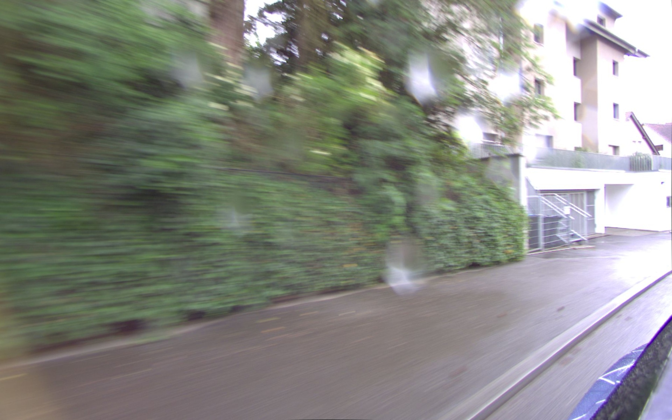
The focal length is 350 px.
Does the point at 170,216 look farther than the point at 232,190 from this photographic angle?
No

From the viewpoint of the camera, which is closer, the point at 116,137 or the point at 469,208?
the point at 116,137

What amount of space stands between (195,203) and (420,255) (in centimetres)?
429

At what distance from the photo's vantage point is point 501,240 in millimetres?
8010

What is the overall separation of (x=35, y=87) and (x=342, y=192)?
4485 mm

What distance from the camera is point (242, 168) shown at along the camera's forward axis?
565cm

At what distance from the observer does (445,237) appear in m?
6.93

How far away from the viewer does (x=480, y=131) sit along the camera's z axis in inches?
667

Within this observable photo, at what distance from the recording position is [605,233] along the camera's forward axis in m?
17.9

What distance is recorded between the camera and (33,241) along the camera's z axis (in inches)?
118

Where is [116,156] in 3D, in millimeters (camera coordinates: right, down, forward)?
(-2189, -487, 3543)

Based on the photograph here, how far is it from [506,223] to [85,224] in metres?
8.41

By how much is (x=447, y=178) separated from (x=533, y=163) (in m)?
9.26

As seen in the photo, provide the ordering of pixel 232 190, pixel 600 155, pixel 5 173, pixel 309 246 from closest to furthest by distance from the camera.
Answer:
pixel 5 173
pixel 232 190
pixel 309 246
pixel 600 155

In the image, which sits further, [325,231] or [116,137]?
[325,231]

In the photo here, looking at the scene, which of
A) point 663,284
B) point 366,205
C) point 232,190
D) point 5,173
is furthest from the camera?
point 663,284

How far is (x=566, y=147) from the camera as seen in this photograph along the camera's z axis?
1766 centimetres

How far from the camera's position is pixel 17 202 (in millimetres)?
3011

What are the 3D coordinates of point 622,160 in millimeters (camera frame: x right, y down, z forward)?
(17000, -2559, 20300)

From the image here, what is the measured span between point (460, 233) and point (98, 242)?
20.6ft

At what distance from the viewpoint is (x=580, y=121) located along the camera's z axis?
22.6 meters

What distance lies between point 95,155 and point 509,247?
329 inches

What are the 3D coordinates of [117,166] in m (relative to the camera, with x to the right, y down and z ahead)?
(-2.12, -0.38, 3.45)
